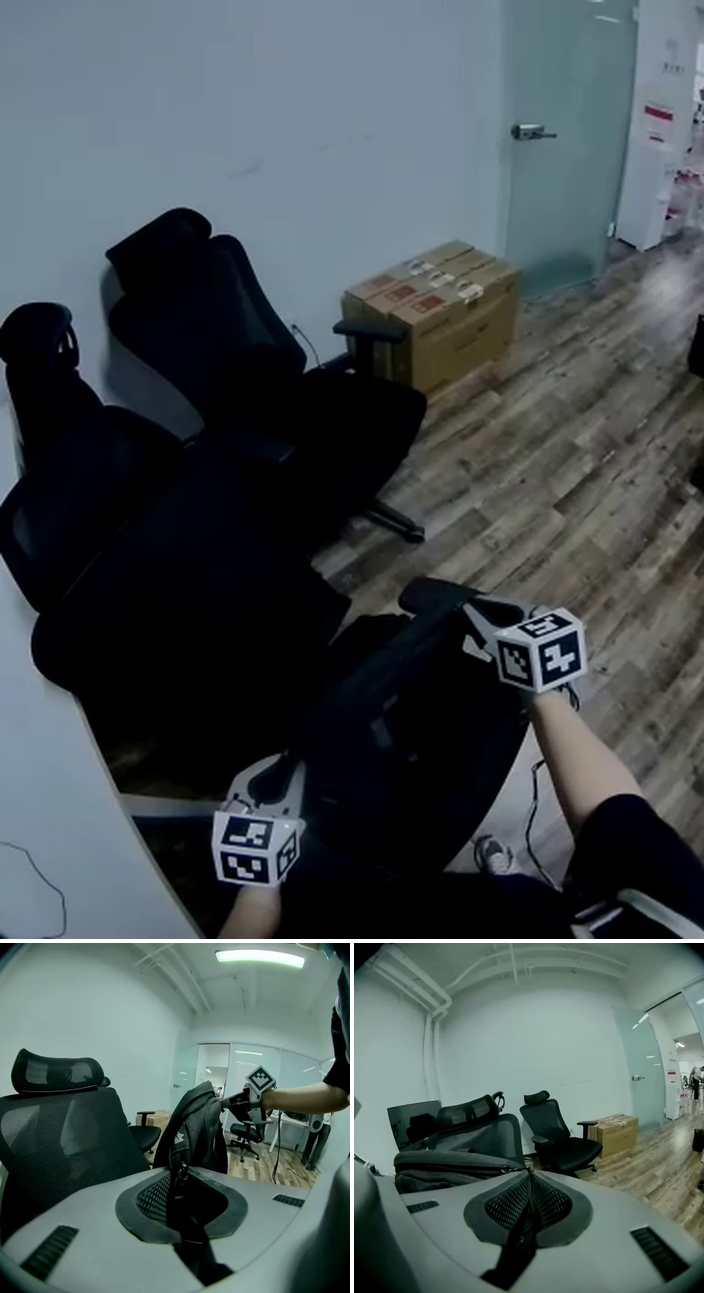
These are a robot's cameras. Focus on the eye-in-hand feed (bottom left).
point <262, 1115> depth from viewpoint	25 cm
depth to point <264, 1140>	219 cm
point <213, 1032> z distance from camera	241 cm
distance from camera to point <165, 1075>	219 cm
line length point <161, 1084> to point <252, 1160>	230 cm
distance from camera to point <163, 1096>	232 cm
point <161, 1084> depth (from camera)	215 cm
